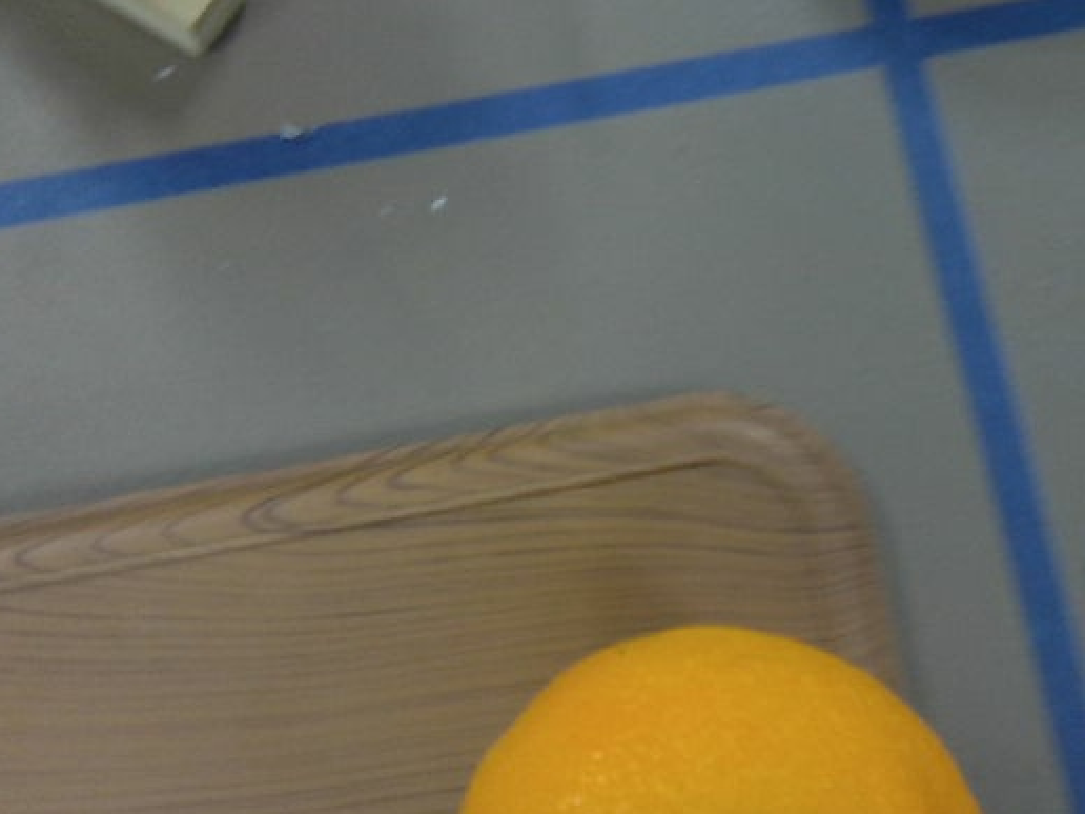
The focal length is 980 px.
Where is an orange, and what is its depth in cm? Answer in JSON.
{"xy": [863, 770], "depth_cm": 12.0}
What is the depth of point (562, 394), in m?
0.207
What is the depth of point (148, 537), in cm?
18.4
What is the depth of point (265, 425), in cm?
20.3
